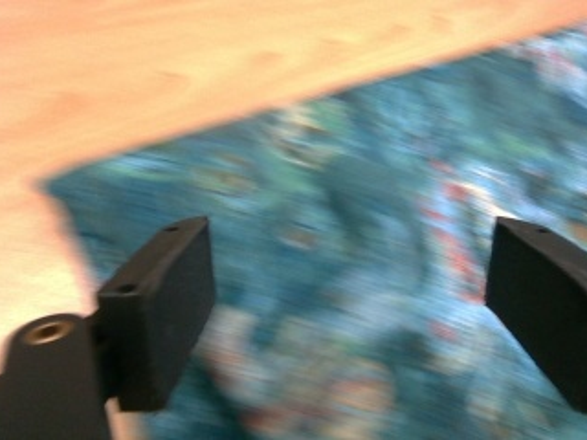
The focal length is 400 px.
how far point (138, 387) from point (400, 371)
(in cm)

8.1 cm

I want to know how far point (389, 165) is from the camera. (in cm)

Roughly 15.7 cm.

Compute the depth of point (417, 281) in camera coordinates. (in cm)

The camera is 13.7 cm from point (417, 281).

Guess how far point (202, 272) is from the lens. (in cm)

Depth: 9.1 cm.

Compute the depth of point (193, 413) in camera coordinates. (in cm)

Approximately 11.2 cm.

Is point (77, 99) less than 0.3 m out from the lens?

Yes.

